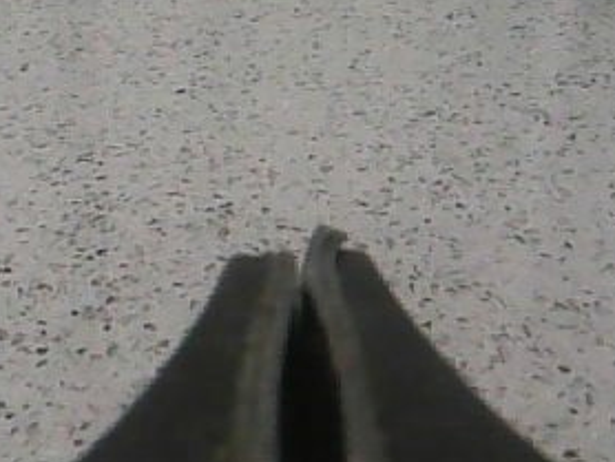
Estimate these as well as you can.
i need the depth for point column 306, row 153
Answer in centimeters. Depth: 26.5 cm.
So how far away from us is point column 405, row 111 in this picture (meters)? It's 0.281 m away.
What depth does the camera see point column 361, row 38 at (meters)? It's 0.315 m away.
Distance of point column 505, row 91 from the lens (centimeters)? It's 28.8 cm away.
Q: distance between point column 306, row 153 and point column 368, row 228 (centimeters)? Straight line: 3.4 cm.
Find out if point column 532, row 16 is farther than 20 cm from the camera Yes
